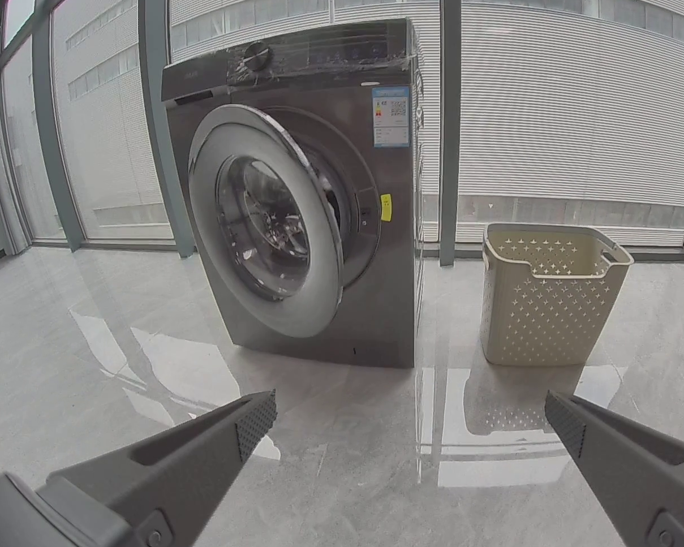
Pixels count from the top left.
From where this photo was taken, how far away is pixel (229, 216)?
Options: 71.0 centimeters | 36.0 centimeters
71.0 centimeters

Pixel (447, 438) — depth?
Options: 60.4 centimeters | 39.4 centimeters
60.4 centimeters

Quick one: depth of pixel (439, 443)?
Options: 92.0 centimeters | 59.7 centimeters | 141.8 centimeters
59.7 centimeters

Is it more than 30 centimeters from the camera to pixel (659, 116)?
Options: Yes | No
Yes

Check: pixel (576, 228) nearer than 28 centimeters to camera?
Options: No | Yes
No

